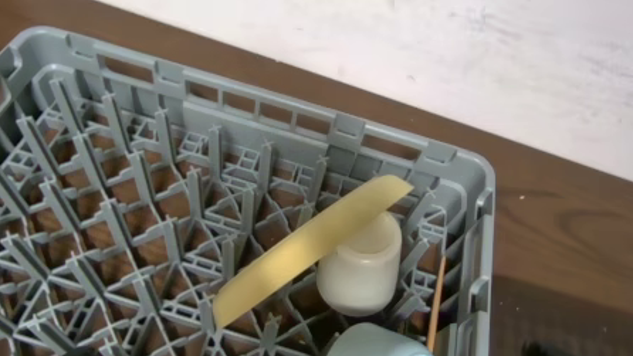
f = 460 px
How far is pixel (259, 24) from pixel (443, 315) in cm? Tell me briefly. That's roughly 42.0 centimetres.
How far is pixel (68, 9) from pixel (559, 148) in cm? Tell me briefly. That's roughly 69.1 centimetres.
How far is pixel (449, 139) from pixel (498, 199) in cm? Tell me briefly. That's roughly 10.0 centimetres.
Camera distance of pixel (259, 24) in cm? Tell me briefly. I'd say 60.8 centimetres.
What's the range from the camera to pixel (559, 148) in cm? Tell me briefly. About 61.2 centimetres from the camera.
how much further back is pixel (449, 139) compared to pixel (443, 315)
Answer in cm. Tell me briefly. by 15.9 centimetres
